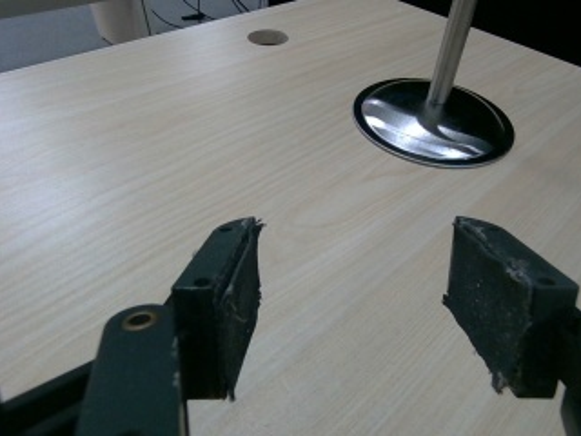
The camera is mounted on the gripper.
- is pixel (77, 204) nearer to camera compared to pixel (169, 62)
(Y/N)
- Y
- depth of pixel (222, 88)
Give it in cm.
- 39.0 centimeters
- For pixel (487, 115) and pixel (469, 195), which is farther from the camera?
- Pixel (487, 115)
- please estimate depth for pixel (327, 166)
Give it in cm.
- 31.0 centimeters
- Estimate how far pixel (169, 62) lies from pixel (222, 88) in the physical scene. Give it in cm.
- 7.8 centimeters
